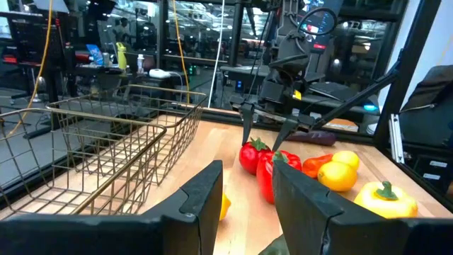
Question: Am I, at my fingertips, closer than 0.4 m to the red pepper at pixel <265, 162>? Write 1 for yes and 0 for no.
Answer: 1

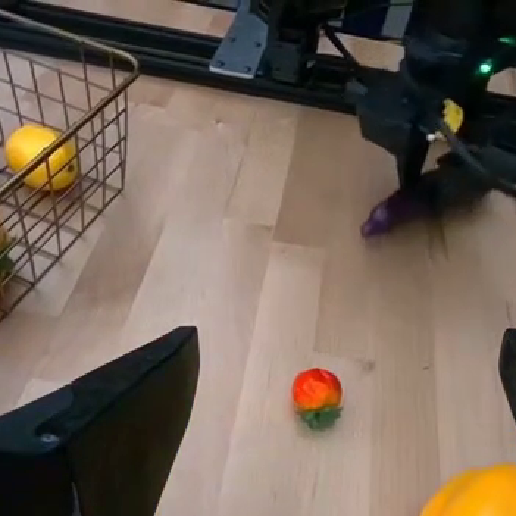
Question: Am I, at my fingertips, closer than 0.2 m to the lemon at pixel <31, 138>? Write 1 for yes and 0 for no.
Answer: 0

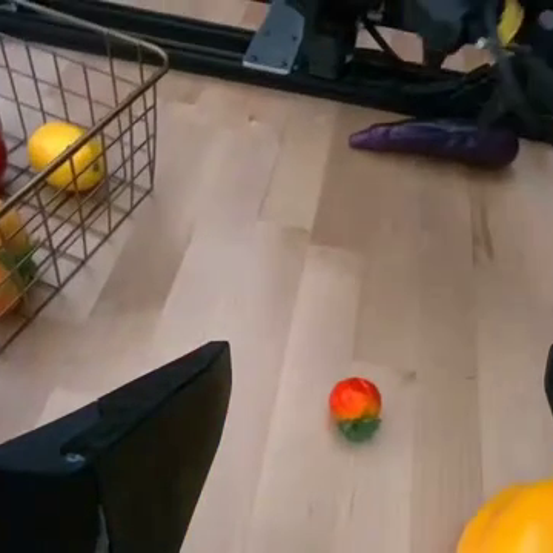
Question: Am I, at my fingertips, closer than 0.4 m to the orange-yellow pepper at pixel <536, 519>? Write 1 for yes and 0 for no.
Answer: 1

